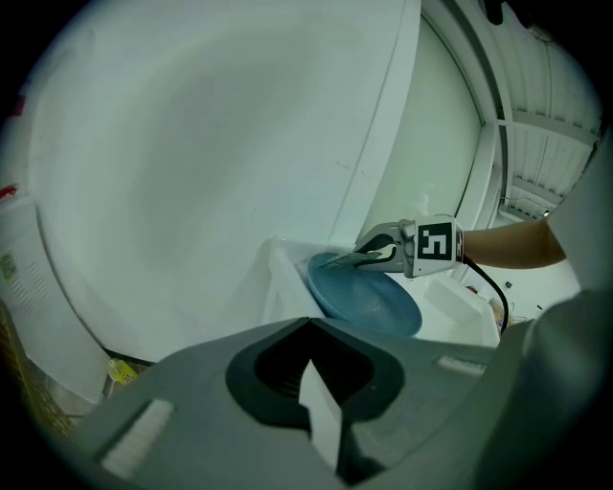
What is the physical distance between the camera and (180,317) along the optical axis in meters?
0.326

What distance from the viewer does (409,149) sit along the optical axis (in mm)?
446

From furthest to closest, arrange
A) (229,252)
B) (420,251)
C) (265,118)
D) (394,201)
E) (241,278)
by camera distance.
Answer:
1. (394,201)
2. (241,278)
3. (229,252)
4. (265,118)
5. (420,251)

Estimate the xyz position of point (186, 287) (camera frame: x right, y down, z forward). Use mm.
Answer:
(-310, 107, 299)

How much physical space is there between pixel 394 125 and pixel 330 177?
0.250m

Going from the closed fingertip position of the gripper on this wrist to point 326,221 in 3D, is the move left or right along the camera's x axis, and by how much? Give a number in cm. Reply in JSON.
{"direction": "right", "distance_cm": 3.9}

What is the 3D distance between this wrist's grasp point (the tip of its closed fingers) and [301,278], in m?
0.129

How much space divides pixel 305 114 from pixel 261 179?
0.161 meters

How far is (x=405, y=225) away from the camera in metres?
0.209

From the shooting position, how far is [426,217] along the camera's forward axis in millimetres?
178

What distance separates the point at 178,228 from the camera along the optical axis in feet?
0.786

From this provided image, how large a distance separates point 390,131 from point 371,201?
204 millimetres

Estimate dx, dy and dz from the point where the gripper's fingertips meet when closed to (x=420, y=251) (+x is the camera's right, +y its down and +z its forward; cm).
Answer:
(16.0, -4.5, 7.2)

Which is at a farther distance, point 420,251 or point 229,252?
point 229,252

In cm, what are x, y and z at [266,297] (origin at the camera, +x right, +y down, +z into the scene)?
(-11.2, 14.3, 37.9)

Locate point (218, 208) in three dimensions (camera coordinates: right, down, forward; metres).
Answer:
(-0.176, -0.075, 0.257)

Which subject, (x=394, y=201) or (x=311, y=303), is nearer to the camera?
(x=311, y=303)

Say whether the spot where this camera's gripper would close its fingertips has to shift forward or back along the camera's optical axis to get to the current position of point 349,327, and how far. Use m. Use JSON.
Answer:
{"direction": "back", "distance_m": 0.019}

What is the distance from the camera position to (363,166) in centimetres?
32.0

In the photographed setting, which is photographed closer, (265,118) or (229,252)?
(265,118)

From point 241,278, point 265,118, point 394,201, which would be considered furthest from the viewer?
point 394,201

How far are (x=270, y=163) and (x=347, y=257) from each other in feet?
0.782

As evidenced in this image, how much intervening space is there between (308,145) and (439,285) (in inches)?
33.09

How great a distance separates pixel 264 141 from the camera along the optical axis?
0.232 metres

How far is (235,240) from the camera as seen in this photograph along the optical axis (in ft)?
0.979

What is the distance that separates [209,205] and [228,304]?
0.278m

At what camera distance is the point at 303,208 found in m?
0.321
